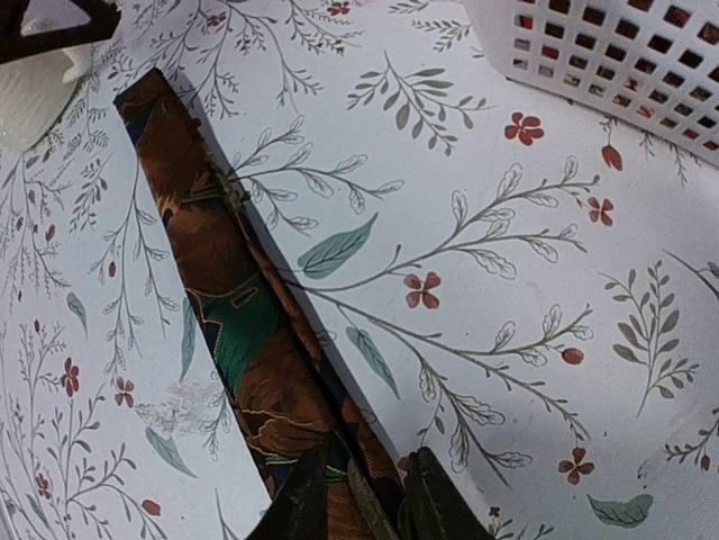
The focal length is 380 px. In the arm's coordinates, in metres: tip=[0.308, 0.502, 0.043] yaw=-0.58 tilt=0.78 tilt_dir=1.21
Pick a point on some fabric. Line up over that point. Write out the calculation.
Fabric: at (293, 404)
Spot straight below the gripper: (384, 447)
Gap right in the image ≈ -0.027 m
Gap up in the image ≈ 0.016 m
Image right, in the arm's axes = (cos(yaw), sin(yaw)) = (cos(-0.58), sin(-0.58)) = (0.836, -0.548)
Image up, in the arm's axes = (-sin(yaw), cos(yaw)) = (0.548, 0.836)
Move = gap right × image right + gap up × image up = -0.027 × (0.836, -0.548) + 0.016 × (0.548, 0.836) = (-0.014, 0.028) m
Target = tip + move = (0.308, 0.502) + (-0.014, 0.028) = (0.294, 0.530) m
Length of the move = √((-0.014)² + 0.028²) = 0.031 m
Lined up before moving (within 0.02 m)? 0.031 ≥ 0.02, so no
